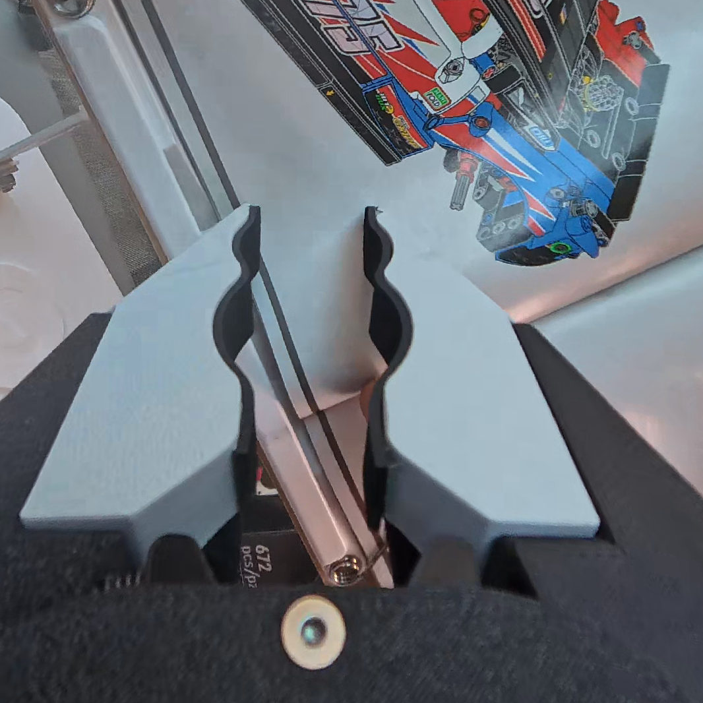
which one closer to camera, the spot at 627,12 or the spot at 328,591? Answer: spot at 328,591
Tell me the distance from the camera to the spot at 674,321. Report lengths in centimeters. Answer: 17.7
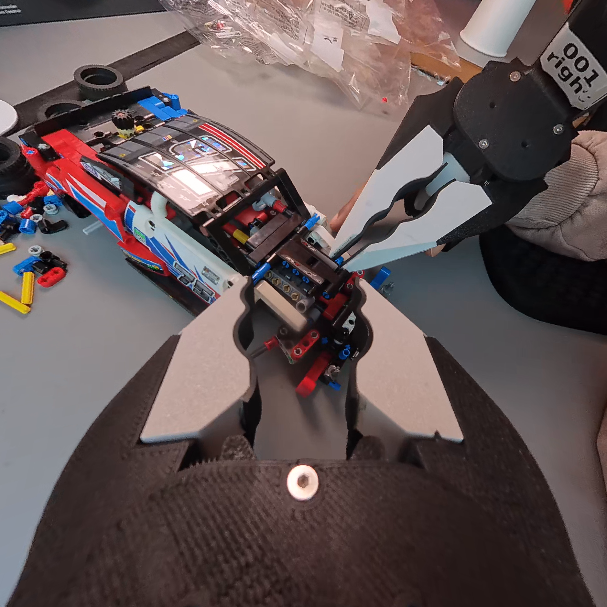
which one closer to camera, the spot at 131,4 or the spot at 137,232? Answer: spot at 137,232
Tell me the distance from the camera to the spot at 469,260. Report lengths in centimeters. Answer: 26.8
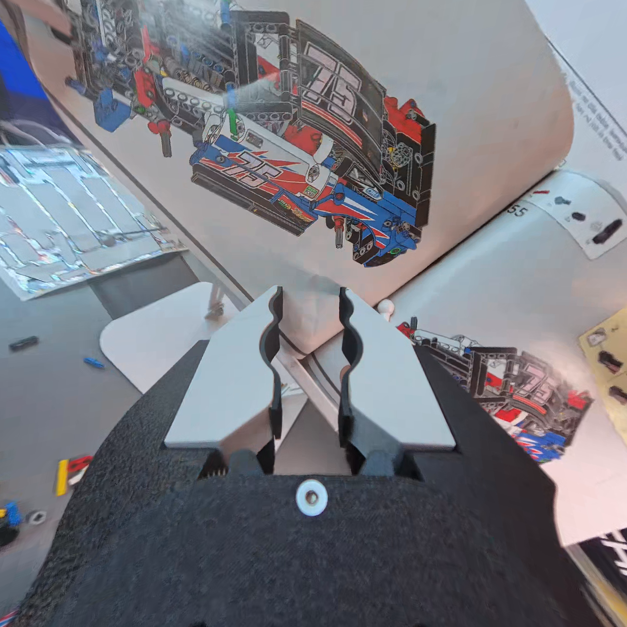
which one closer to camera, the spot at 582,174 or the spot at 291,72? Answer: spot at 291,72
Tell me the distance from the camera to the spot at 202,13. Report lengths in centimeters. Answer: 11.5
